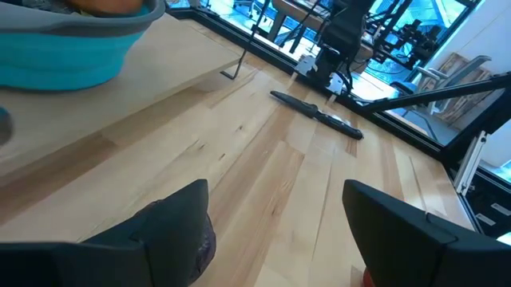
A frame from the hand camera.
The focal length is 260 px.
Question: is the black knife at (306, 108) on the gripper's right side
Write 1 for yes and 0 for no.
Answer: 1

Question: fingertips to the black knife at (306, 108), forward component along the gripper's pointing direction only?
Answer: 0.402 m in the pointing direction.

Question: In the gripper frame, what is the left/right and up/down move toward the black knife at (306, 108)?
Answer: The gripper should go 0.083 m to the right and 0.046 m down.

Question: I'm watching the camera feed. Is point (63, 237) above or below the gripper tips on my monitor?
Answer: In the photo, point (63, 237) is below the gripper tips.

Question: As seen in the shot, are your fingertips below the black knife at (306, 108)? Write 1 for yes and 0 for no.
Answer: 1.

